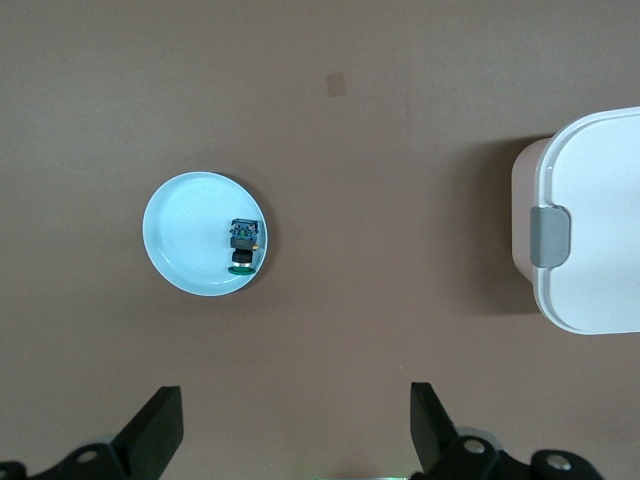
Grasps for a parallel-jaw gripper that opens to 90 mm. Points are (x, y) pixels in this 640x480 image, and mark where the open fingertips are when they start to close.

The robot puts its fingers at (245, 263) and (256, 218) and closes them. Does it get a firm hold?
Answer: No

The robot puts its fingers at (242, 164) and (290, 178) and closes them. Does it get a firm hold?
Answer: No

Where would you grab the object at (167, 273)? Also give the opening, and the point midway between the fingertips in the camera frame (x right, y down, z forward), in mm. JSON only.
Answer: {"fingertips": [[223, 261], [243, 292]], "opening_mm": 55, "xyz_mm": [-136, 50, 587]}

